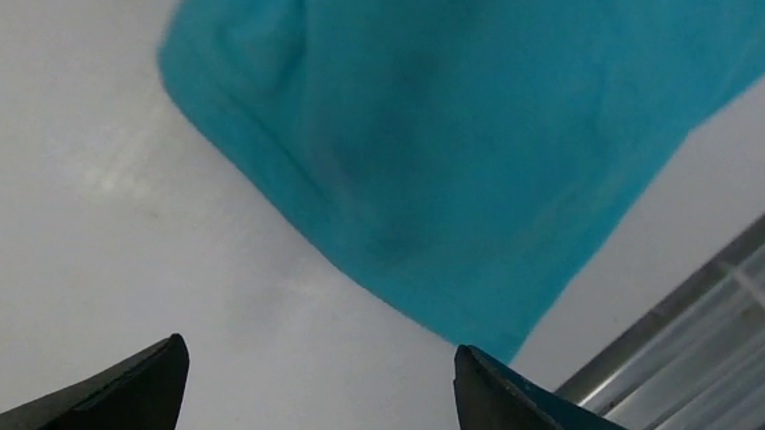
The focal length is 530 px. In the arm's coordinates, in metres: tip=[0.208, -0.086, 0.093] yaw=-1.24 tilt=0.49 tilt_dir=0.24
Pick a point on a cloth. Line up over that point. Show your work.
Cloth: pixel (457, 125)
Spot straight below the gripper: (318, 257)
Offset right in the picture ≈ 0.055 m
Offset up in the picture ≈ 0.055 m
Picture right, in the arm's axes = (cos(yaw), sin(yaw)) = (cos(-1.24), sin(-1.24)) = (0.325, -0.946)
Picture up, in the arm's axes = (-sin(yaw), cos(yaw)) = (0.946, 0.325)
Move = offset right * picture right + offset up * picture up = 0.055 * (0.325, -0.946) + 0.055 * (0.946, 0.325) = (0.070, -0.034) m
Goal = tip + move = (0.208, -0.086) + (0.070, -0.034) = (0.278, -0.120) m
Length of the move = sqrt(0.070^2 + (-0.034)^2) = 0.078 m
Lined up before the move (within 0.02 m)? 0.078 >= 0.02, so no
